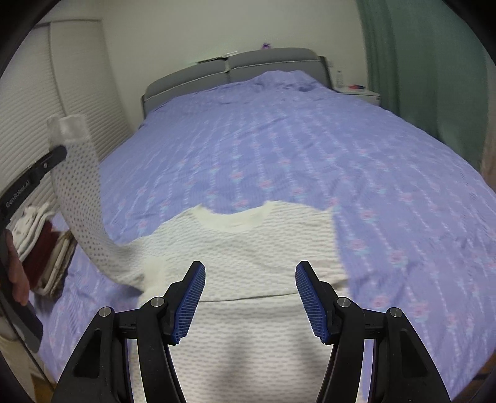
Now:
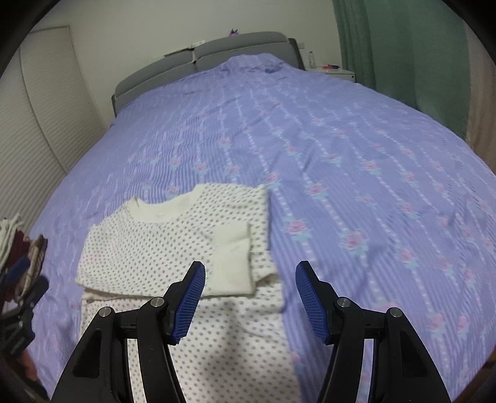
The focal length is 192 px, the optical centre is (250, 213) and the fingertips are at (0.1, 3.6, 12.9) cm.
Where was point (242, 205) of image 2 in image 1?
[315, 223]
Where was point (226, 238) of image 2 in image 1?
[303, 251]
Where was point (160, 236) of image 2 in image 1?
[238, 245]
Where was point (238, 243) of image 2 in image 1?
[314, 255]
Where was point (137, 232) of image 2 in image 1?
[210, 240]
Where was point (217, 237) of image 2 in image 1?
[295, 250]
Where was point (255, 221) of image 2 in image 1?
[328, 238]
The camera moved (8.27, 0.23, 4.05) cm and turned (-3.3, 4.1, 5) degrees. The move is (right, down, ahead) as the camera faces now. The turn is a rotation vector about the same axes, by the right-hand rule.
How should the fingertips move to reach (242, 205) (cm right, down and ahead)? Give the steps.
Match in image 1: (315, 223)
Lens distortion: small
Corrected for the turn = (315, 223) rotated by (3.3, -4.1, -5) degrees = (300, 207)
Shift in x = 300 - 242 = 58 px
Pixels from centre = 300 - 250 = 50 px
Depth = (focal length × move right - pixels from centre × move ahead) / shift = (192 × 8.27 - 50 × 4.05) / 58 = (1587.84 - 202.5) / 58 = 1385.34 / 58 = 23.9 cm
Right of the camera = (x - centre x) × depth / focal length = (242 - 250) × 23.9 / 192 = -1.0 cm
Down from the camera = (y - centre y) × depth / focal length = (205 - 213) × 23.9 / 192 = -1.0 cm
Offset = (right, down, depth) - fingertips = (-1.0, -1.0, 23.9) - (0.1, 3.6, 12.9) = (-1.1, -4.6, 11.0) cm
Would closing now pinch that exact spot? no
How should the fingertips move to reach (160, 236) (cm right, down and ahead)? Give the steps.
Match in image 1: (238, 245)
Lens distortion: too large to triangulate
Depth by eye ≈ 22.3 cm
Right of the camera ≈ -11.5 cm
Down from the camera ≈ 3.0 cm
Offset = (right, down, depth) - fingertips = (-11.5, 3.0, 22.3) - (0.1, 3.6, 12.9) = (-11.6, -0.6, 9.4) cm
Would closing now pinch that exact spot? no
